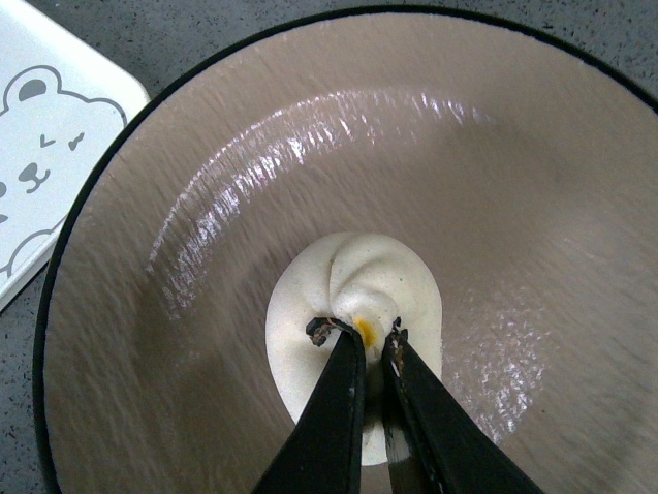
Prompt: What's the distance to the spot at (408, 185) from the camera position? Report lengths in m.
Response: The spot at (408, 185) has a depth from the camera of 0.162 m.

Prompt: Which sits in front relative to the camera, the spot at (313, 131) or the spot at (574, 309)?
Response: From the camera's viewpoint, the closer of the spot at (313, 131) and the spot at (574, 309) is the spot at (574, 309).

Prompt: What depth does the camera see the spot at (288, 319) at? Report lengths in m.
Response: The spot at (288, 319) lies at roughly 0.103 m from the camera.

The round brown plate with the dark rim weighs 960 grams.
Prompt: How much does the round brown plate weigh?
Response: The round brown plate weighs 960 grams.

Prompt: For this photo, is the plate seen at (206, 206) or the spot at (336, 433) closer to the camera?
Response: Comparing the plate seen at (206, 206) with the spot at (336, 433), the nearer to the camera is the spot at (336, 433).

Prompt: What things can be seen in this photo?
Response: A bun-like white item on a round brown plate with a dark rim, a white item with a bear drawing, a speckled grey surface and the dark gripper jaws.

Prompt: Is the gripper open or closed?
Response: The gripper's jaws are nearly closed, with only a small gap between their tips.

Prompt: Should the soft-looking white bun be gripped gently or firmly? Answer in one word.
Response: Gently

